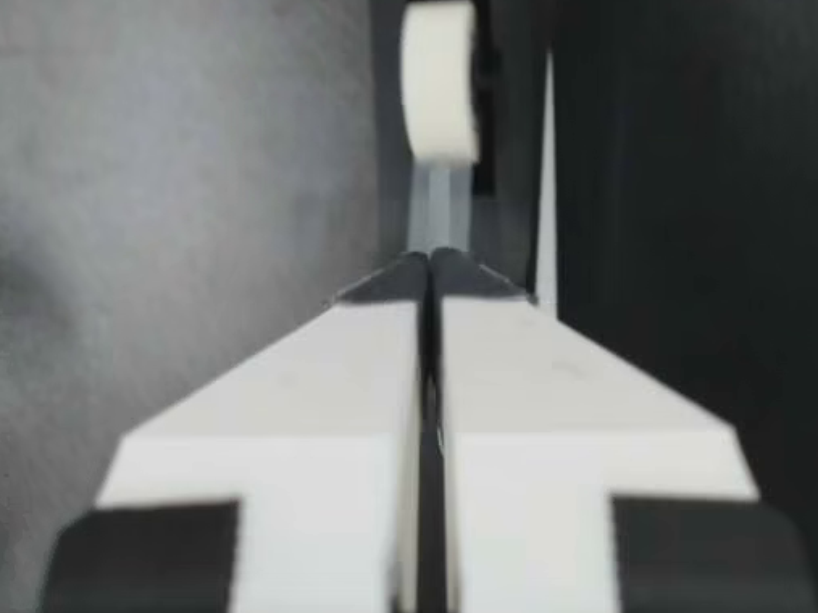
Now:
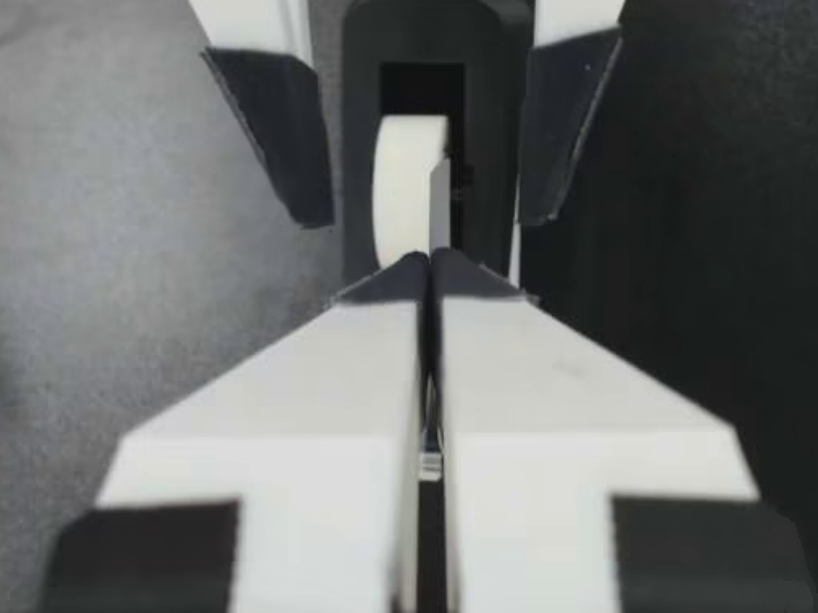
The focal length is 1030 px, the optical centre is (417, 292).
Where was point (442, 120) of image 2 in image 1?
[468, 5]
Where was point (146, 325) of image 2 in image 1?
[189, 240]
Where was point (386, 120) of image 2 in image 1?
[411, 7]
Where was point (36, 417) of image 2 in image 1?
[86, 336]
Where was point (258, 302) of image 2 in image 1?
[298, 212]
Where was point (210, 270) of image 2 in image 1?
[250, 183]
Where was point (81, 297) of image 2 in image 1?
[126, 217]
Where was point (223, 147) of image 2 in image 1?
[258, 61]
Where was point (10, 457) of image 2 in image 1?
[62, 377]
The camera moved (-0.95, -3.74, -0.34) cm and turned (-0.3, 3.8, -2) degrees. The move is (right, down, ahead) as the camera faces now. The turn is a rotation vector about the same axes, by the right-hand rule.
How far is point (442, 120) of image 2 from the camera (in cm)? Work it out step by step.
In image 1: (468, 5)
Lens distortion: small
Corrected for the turn = (468, 5) rotated by (0.3, -3.8, 2) degrees = (410, 0)
Parallax in y = 0 - 120 = -120 px
Pixels from centre = 0 - 292 = -292 px
Depth = (focal length × move down - pixels from centre × move ahead) / parallax = (1030 × (-3.74) - (-292) × (-0.34)) / (-120) = (-3852.2 - 99.28) / (-120) = -3951.48 / (-120) = 32.9 cm
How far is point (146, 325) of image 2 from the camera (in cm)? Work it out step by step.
In image 1: (189, 240)
Lens distortion: small
Corrected for the turn = (189, 240) rotated by (0.3, -3.8, 2) degrees = (118, 224)
Parallax in y = 224 - 325 = -101 px
Pixels from centre = 224 - 292 = -68 px
Depth = (focal length × move down - pixels from centre × move ahead) / parallax = (1030 × (-3.74) - (-68) × (-0.34)) / (-101) = (-3852.2 - 23.12) / (-101) = -3875.32 / (-101) = 38.4 cm
